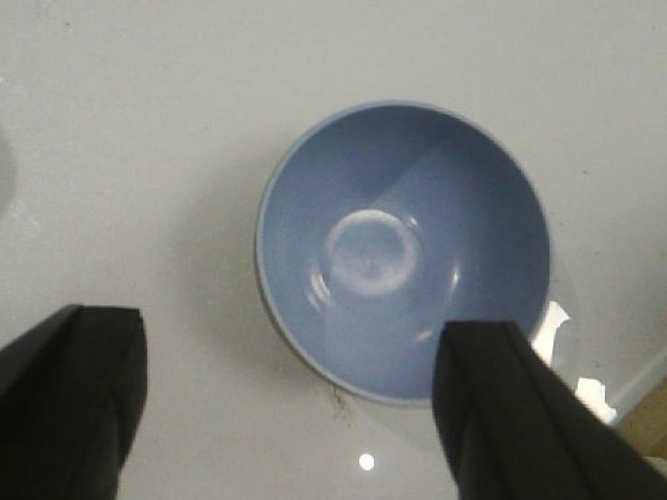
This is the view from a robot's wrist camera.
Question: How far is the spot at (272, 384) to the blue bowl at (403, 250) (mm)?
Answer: 98

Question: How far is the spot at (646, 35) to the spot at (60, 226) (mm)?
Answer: 351

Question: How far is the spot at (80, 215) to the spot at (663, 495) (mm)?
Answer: 316

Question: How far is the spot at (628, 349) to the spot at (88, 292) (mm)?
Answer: 284

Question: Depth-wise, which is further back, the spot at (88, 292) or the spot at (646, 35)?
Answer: spot at (646, 35)

